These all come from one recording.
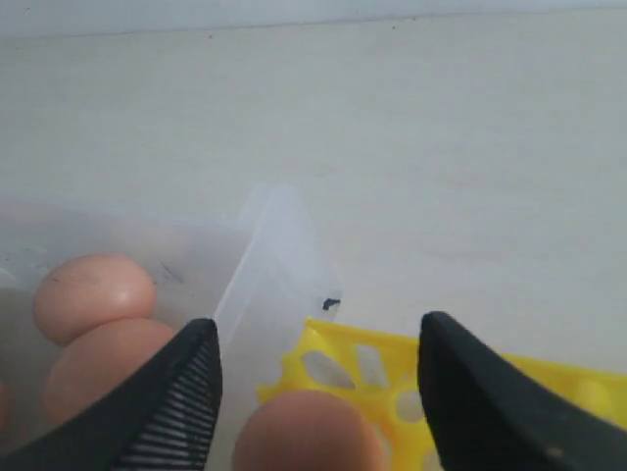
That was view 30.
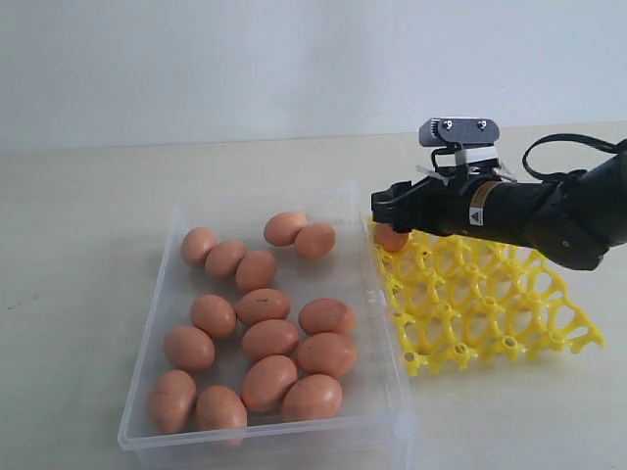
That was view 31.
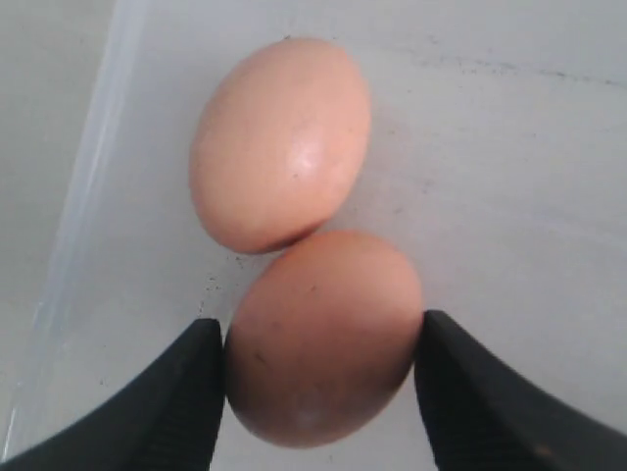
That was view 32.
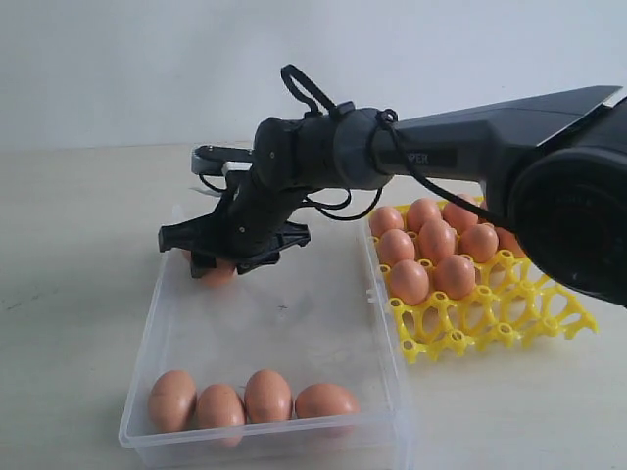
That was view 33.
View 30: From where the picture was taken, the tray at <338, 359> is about 19.0 centimetres away.
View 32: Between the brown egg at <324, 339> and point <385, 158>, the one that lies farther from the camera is point <385, 158>.
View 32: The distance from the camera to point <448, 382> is 9.4 centimetres.
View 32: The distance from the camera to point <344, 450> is 14.5 centimetres.
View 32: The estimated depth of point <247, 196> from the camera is 10.6 centimetres.
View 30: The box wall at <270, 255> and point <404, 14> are 24.5 centimetres apart.
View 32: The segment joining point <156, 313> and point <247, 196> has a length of 8.6 centimetres.
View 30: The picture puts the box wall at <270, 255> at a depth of 19.2 centimetres.
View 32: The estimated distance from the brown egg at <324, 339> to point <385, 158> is 6.6 centimetres.
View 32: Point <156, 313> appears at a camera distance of 17.1 centimetres.
